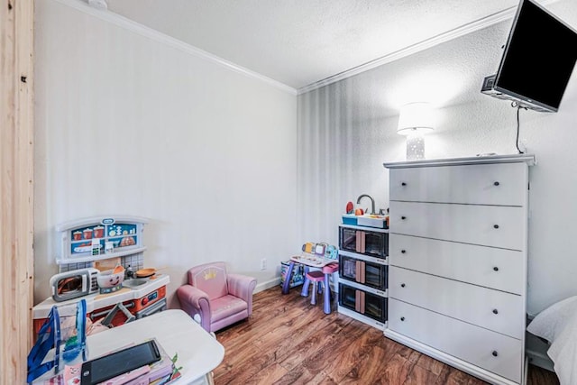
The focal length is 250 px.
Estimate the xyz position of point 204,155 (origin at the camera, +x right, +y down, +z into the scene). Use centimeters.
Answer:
(-88, -38, 261)

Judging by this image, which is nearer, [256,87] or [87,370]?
[87,370]

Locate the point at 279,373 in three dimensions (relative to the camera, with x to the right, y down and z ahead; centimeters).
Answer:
(-6, 131, 181)

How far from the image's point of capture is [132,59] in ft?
7.01

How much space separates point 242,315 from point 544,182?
273cm

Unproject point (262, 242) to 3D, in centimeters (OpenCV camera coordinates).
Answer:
(-33, 63, 319)

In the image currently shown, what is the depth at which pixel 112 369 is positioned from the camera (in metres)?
0.86

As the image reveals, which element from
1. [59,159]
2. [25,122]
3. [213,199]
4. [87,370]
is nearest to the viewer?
[87,370]

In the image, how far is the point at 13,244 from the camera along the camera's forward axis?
798mm

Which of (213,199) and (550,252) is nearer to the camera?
(550,252)

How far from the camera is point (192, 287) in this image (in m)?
2.36

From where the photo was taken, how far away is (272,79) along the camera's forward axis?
3.21 m

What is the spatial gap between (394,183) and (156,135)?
7.13 feet

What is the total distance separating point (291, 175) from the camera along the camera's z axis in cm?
357

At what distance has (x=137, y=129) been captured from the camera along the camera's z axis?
7.11 ft

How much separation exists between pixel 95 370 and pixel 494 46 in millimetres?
3217

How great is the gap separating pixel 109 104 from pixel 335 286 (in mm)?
3020

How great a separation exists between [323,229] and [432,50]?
226 cm

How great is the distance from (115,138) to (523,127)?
10.7ft

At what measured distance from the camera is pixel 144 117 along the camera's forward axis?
221 centimetres

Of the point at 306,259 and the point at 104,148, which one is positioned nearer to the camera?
the point at 104,148

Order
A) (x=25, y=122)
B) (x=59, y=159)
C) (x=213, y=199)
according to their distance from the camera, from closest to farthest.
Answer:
(x=25, y=122) → (x=59, y=159) → (x=213, y=199)

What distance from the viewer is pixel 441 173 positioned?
1940mm
